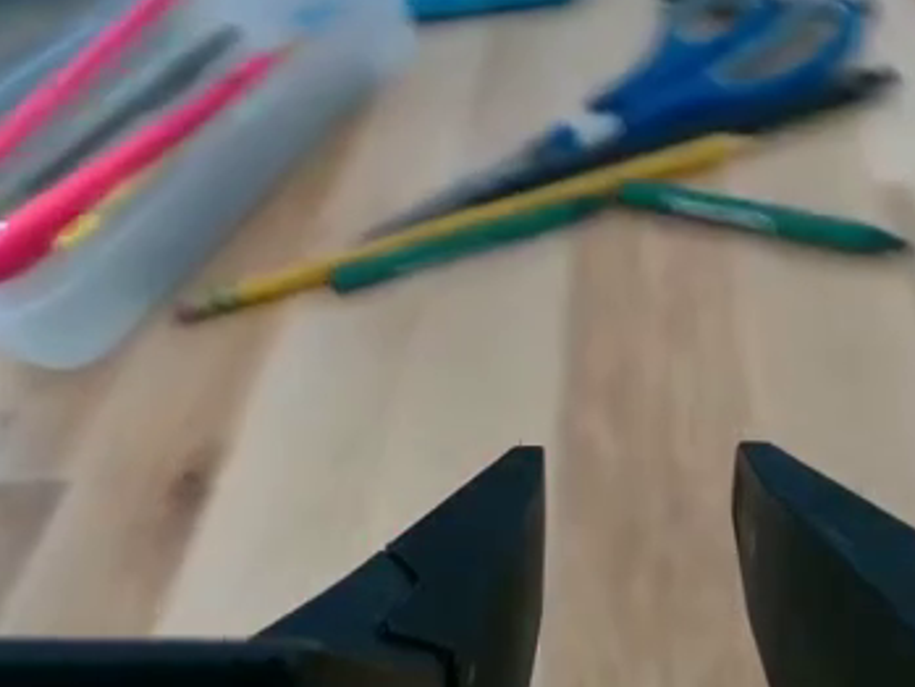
Need to move the gripper away from the green pen at (761, 218) — which way sideways should it go?
=> left
which direction does the green pen at (761, 218) need to be dragged to reach the yellow pencil at (481, 213), right or left?
=> left
